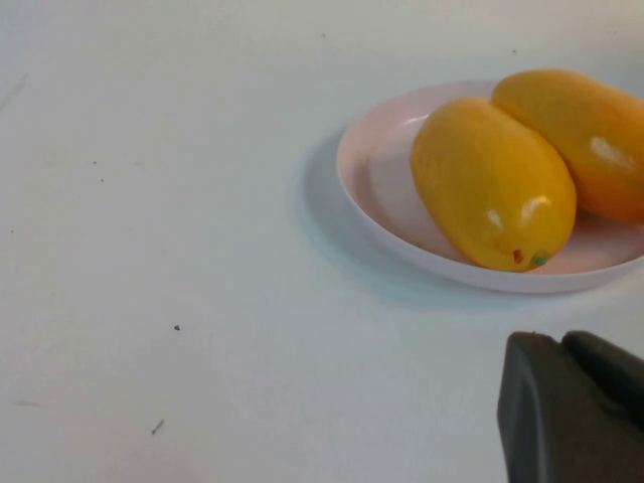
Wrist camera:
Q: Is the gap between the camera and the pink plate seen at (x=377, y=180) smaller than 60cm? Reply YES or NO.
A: YES
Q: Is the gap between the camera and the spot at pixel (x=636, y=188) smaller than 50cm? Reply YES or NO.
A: YES
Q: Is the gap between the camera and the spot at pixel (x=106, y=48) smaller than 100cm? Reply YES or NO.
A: YES
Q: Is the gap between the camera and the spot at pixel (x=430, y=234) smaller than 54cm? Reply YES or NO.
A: YES
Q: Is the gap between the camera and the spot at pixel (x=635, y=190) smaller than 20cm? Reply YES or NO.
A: NO
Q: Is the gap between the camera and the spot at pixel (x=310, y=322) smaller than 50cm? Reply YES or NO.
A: YES
